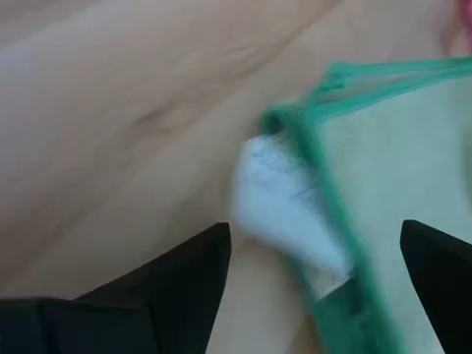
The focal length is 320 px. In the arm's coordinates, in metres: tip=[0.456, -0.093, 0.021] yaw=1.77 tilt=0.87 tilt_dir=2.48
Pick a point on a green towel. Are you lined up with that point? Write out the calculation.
Green towel: pixel (394, 128)
Spot straight below the gripper: (292, 235)
Error right in the picture: about 0.054 m
Error up in the picture: about 0.049 m
Picture right, in the arm's axes = (cos(yaw), sin(yaw)) = (cos(1.77), sin(1.77)) = (-0.198, 0.980)
Picture up, in the arm's axes = (-sin(yaw), cos(yaw)) = (-0.980, -0.198)
Move = error right * picture right + error up * picture up = 0.054 * (-0.198, 0.980) + 0.049 * (-0.980, -0.198) = (-0.059, 0.043) m
Target = tip + move = (0.456, -0.093) + (-0.059, 0.043) = (0.397, -0.050) m
Length of the move = sqrt((-0.059)^2 + 0.043^2) = 0.073 m
Lined up (within 0.02 m)? 0.073 >= 0.02, so no
